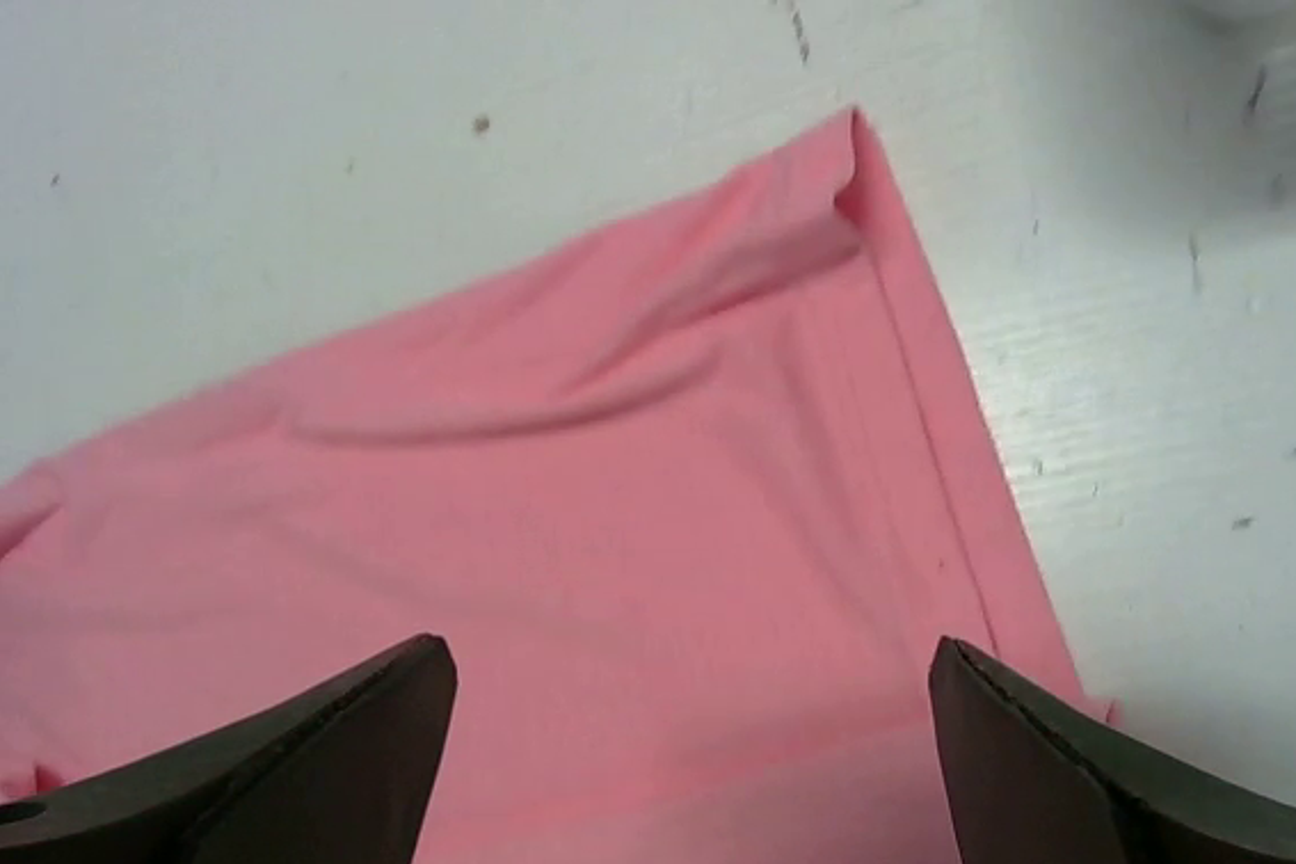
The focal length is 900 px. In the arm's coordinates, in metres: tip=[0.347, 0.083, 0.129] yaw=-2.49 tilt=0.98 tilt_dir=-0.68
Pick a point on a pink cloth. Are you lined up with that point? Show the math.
Pink cloth: pixel (673, 467)
Going straight down, the gripper lands at: (841, 640)
Error right in the image ≈ -0.052 m
Error up in the image ≈ 0.052 m
Image right, in the arm's axes = (cos(yaw), sin(yaw)) = (cos(-2.49), sin(-2.49)) = (-0.795, -0.606)
Image up, in the arm's axes = (-sin(yaw), cos(yaw)) = (0.606, -0.795)
Move = error right × image right + error up × image up = -0.052 × (-0.795, -0.606) + 0.052 × (0.606, -0.795) = (0.073, -0.010) m
New position = tip + move = (0.347, 0.083) + (0.073, -0.010) = (0.420, 0.073) m
Distance to move = √(0.073² + (-0.010)²) = 0.074 m
Lined up (within 0.02 m)? 0.074 ≥ 0.02, so no
